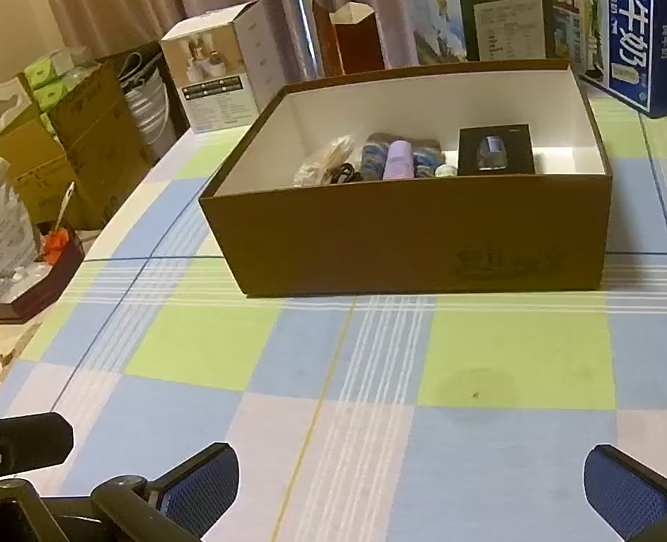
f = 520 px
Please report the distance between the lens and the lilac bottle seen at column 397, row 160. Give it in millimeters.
561
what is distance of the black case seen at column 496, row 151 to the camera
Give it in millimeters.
518
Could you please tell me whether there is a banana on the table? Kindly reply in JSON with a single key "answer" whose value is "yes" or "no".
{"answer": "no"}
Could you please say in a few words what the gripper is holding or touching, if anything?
Nothing, it is empty
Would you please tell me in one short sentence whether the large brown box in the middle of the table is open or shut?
The large brown box is open.
